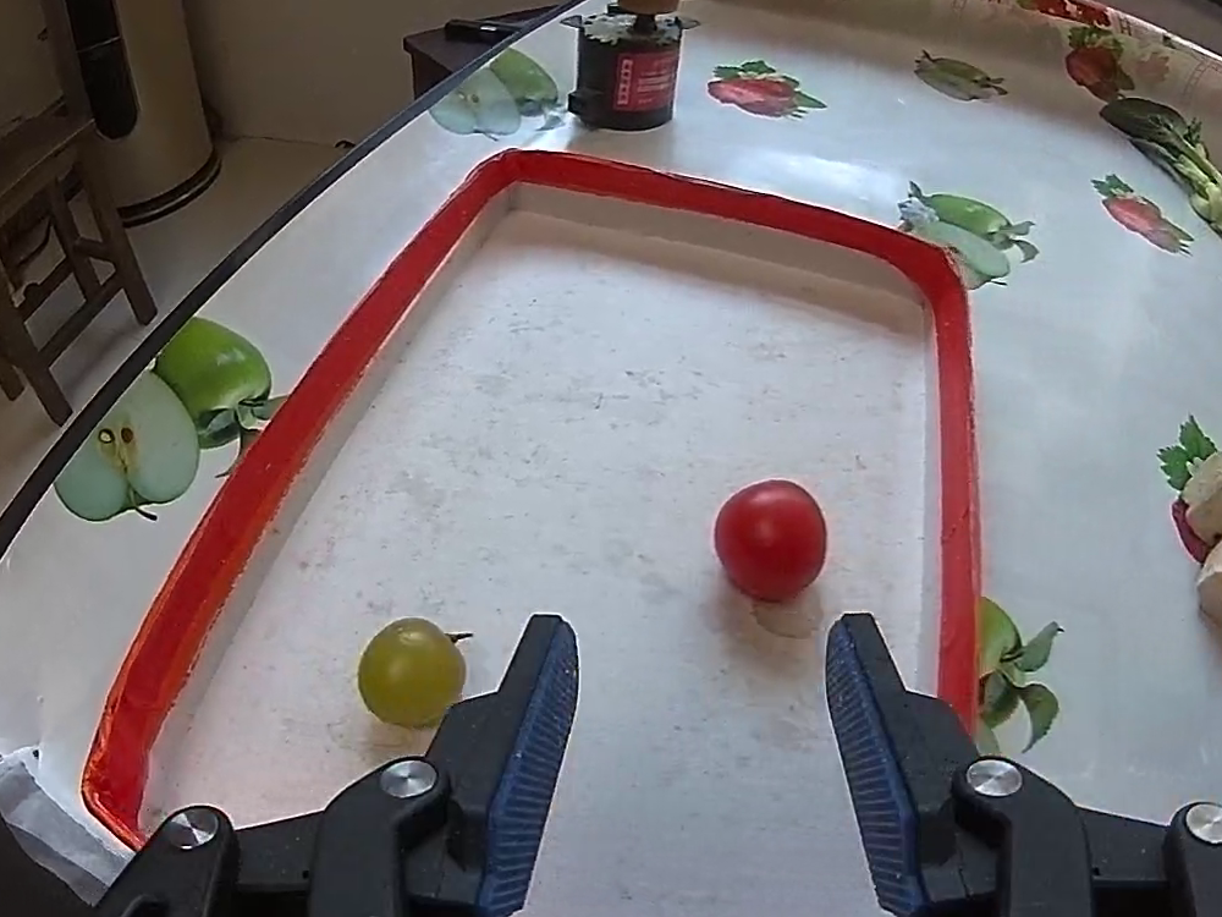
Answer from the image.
**If the red tomato seen at <768, 523> is to end up where the green fruit seen at <414, 666> is now, must it go left or right in the camera view?**
Left.

**Which arrow key, left or right, moves a cursor on this image from the red tomato seen at <768, 523> toward the green fruit seen at <414, 666>?**
Left.

**Suppose a haze effect is added that grows stronger toward the bottom of the picture; which of the green fruit seen at <414, 666> or the red tomato seen at <768, 523> looks hazier?**
The green fruit.

**If you crop this photo from the top edge downward, is the green fruit seen at <414, 666> the last of the two to be cut away, compared with the red tomato seen at <768, 523>?**
Yes.

